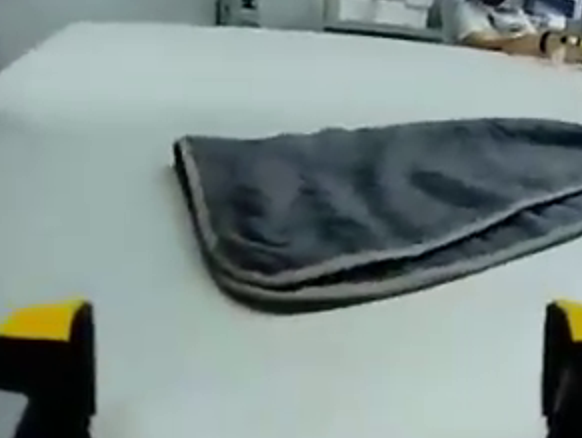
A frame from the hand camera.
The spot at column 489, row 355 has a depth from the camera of 17.5 centimetres.
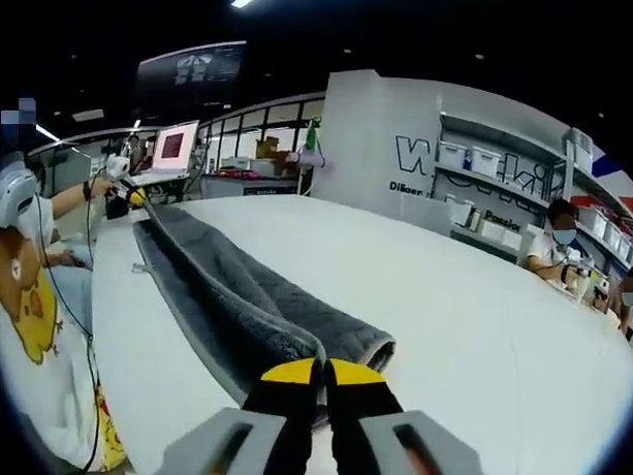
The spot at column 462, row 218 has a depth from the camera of 182.8 centimetres.
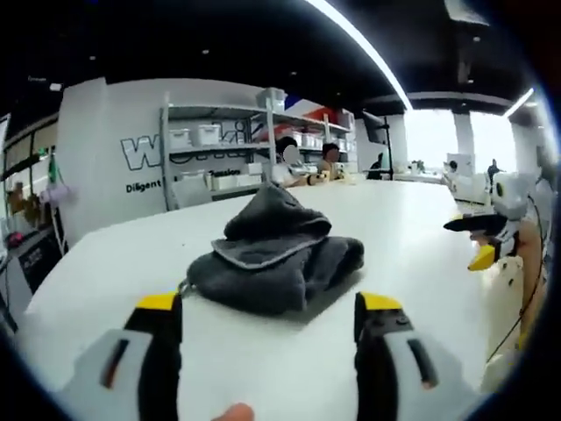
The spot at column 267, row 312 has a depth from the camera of 20.2 centimetres.
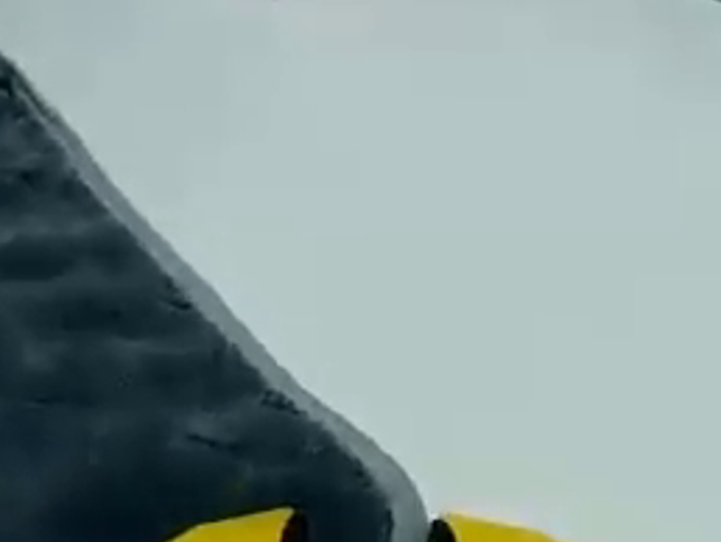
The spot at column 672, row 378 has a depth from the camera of 17.4 centimetres.
